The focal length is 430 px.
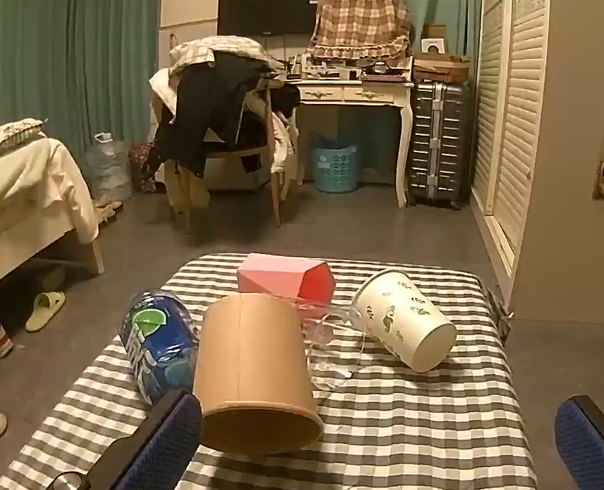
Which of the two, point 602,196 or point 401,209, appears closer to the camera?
point 602,196

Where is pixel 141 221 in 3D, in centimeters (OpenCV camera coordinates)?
(-92.2, -13.9, 230.8)

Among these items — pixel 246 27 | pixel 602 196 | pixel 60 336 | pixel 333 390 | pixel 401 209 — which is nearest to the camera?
pixel 333 390

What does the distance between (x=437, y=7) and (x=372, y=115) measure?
0.83m

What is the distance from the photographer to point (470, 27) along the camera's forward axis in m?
2.25

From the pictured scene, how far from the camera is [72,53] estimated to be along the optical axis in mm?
3055

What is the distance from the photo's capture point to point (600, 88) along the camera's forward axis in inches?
36.53

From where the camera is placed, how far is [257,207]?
2.43 metres

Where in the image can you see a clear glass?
[328,347]

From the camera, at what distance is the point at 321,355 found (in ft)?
1.27

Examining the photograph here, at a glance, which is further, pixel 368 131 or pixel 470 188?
pixel 368 131

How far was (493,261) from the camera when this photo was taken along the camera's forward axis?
5.362ft

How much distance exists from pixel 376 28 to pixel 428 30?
13.03 inches

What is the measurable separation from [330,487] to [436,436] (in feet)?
0.29

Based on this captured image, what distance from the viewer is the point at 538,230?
1.15 m

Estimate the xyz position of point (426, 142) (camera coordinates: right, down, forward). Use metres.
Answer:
(0.667, -0.573, 2.215)

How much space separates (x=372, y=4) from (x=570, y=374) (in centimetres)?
229.2

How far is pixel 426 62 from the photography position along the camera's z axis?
2098 mm
